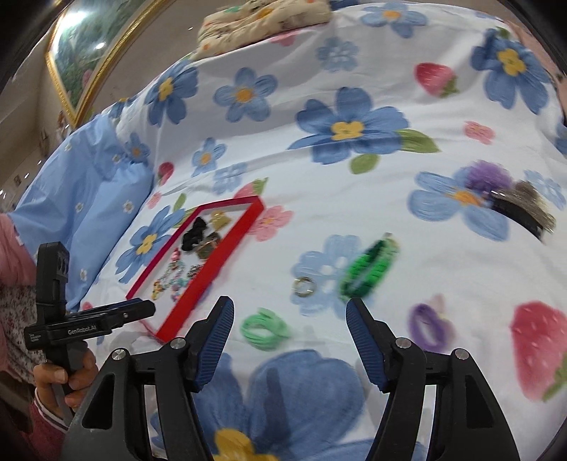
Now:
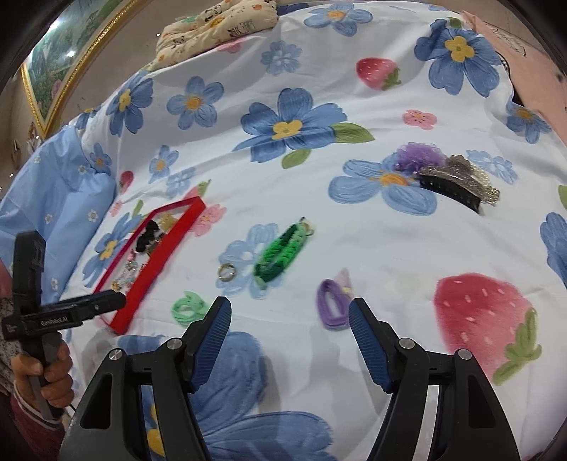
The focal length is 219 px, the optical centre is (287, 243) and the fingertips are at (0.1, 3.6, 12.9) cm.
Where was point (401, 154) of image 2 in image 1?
[473, 171]
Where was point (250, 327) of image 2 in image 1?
[342, 353]
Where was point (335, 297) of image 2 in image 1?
[430, 323]
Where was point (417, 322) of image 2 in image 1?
[497, 348]
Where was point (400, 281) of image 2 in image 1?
[484, 307]
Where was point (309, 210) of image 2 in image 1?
[392, 225]
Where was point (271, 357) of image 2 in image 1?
[368, 386]
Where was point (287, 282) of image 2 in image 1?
[379, 304]
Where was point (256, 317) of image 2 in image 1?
[347, 341]
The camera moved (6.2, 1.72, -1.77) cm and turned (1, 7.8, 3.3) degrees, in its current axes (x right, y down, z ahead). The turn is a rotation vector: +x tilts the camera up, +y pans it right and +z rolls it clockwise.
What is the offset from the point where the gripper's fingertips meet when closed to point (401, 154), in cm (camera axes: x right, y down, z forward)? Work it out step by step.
Same point in image 1: (473, 171)
Lens distortion: too large to triangulate
Depth: about 26.5 cm
Right of the camera: about 16.4 cm
Down from the camera: about -12.8 cm
Offset = (right, down, depth) - fingertips = (16.4, -12.8, 26.5) - (0.1, 3.6, 12.9) = (16.3, -16.4, 13.6) cm
Between the fingers? no
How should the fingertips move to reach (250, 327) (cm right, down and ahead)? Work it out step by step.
Same point in image 1: (342, 353)
Lens distortion: too large to triangulate
Depth: about 19.0 cm
Right of the camera: about -3.5 cm
Down from the camera: about 7.8 cm
Offset = (right, down, depth) - fingertips = (-3.5, 7.8, 19.0) - (0.1, 3.6, 12.9) = (-3.6, 4.2, 6.1) cm
Between the fingers? no
